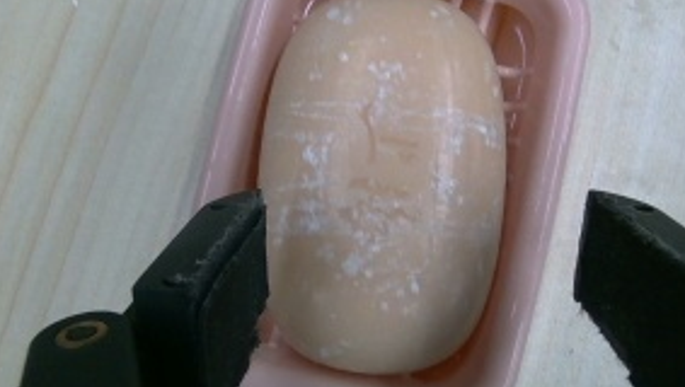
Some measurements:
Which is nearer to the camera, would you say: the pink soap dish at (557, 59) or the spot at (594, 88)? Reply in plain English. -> The pink soap dish at (557, 59) is closer to the camera.
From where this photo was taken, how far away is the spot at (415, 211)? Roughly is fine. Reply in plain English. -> Looks like 11 cm.
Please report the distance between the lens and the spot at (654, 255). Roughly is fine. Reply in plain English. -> 7 cm from the camera.
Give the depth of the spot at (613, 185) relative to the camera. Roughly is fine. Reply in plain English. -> Roughly 15 cm.
